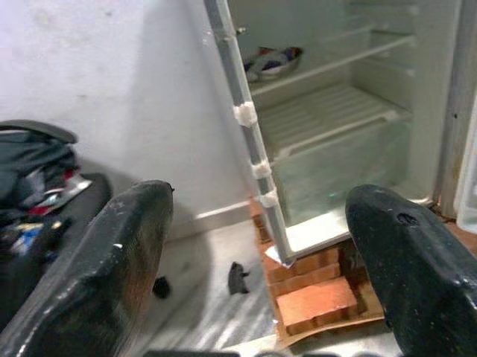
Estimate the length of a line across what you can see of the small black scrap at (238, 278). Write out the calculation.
Actual size ≈ 10.6 cm
Opposite edges: (238, 293), (239, 263)
Size in pixels = √((239 - 238)² + (293 - 263)²) = 30 px
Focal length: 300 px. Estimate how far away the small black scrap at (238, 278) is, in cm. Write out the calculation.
Depth = focal length × actual size / size in pixels = 300 × 10.6 / 30 = 106.0 cm
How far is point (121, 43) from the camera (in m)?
0.859
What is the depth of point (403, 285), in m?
0.069
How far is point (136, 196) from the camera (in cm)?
7.8
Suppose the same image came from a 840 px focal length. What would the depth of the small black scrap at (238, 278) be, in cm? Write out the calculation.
Depth = focal length × actual size / size in pixels = 840 × 10.6 / 30 = 296.8 cm
